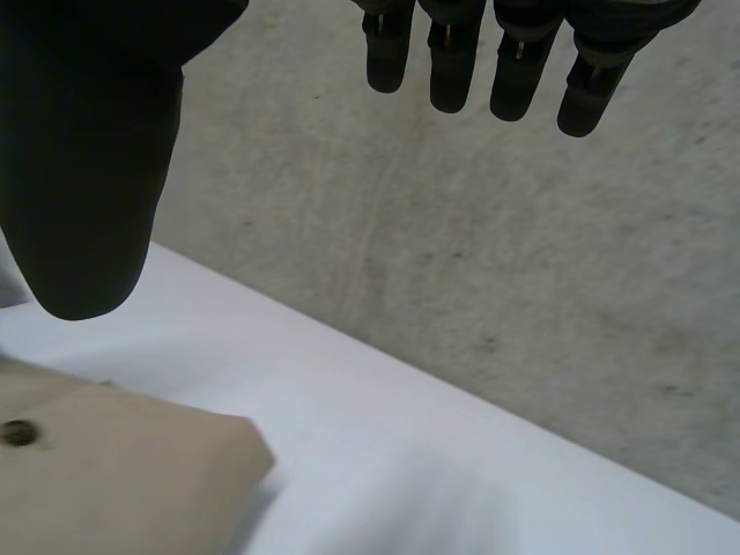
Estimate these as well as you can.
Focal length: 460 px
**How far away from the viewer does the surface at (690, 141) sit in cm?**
roughly 47.6cm

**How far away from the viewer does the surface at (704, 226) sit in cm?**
roughly 47.8cm

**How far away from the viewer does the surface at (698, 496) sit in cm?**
roughly 50.4cm

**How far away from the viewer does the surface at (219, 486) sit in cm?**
roughly 25.2cm

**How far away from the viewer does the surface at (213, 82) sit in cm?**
roughly 74.9cm

